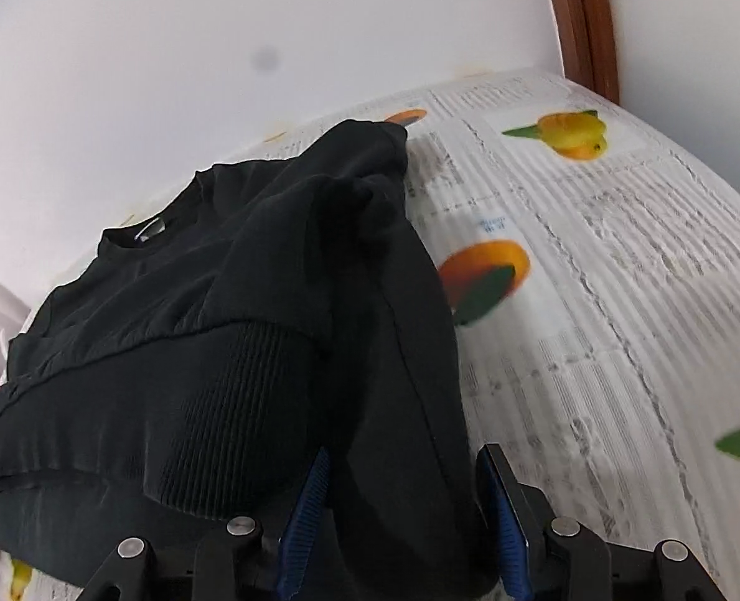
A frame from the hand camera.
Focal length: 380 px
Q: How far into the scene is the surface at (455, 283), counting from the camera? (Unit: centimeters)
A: About 17.2 cm.
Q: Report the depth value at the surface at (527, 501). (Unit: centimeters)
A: About 7.6 cm.
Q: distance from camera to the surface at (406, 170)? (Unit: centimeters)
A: About 26.2 cm.
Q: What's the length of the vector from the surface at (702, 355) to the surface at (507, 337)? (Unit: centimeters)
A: About 8.3 cm.
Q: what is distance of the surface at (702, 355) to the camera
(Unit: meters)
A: About 0.105 m.
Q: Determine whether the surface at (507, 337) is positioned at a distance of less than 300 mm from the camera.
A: Yes.
